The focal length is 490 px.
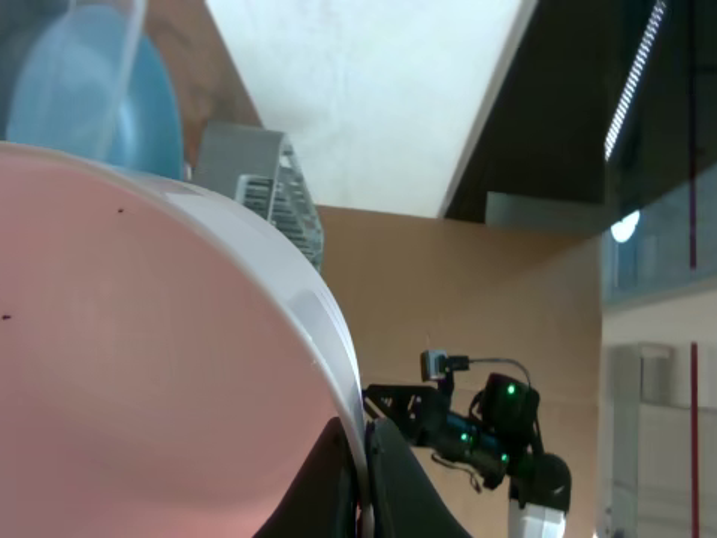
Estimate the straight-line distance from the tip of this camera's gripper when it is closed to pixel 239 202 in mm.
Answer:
517

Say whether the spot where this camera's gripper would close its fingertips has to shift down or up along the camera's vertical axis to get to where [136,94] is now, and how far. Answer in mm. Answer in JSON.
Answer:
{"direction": "up", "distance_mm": 176}

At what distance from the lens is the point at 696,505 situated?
208.4 cm

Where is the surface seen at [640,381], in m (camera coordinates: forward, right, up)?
(2.223, 1.295, -0.519)

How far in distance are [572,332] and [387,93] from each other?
2.442 ft

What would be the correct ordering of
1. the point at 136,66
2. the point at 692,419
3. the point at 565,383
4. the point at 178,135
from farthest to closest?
the point at 692,419 > the point at 565,383 > the point at 178,135 > the point at 136,66

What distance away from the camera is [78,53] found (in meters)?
0.237

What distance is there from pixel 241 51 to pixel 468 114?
0.348m

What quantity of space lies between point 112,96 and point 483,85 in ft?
1.848

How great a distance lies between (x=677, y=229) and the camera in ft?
5.465

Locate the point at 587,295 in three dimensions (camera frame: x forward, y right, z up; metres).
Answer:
(1.156, 0.546, -0.062)

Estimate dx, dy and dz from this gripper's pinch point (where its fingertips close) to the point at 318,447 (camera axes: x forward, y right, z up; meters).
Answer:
(-0.017, -0.005, 0.005)

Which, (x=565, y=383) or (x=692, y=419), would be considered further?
(x=692, y=419)

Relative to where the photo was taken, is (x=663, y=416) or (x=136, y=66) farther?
(x=663, y=416)

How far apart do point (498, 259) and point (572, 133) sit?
419 mm

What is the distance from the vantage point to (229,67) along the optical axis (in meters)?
0.666

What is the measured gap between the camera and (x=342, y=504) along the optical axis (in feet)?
0.209

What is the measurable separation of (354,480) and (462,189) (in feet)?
3.364

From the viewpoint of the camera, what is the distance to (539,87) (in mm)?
696

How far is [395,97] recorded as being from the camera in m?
0.733

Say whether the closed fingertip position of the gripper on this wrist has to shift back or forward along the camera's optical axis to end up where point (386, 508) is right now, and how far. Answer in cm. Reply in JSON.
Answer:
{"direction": "back", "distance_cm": 3.5}

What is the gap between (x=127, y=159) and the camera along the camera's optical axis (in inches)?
16.25

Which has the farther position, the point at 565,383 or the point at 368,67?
the point at 565,383

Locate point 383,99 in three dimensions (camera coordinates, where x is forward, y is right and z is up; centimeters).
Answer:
(74.1, 3.7, 25.9)

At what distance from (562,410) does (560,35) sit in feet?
2.700

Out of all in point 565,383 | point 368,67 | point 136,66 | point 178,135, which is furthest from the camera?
point 565,383

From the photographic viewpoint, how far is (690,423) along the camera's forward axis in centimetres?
216.0
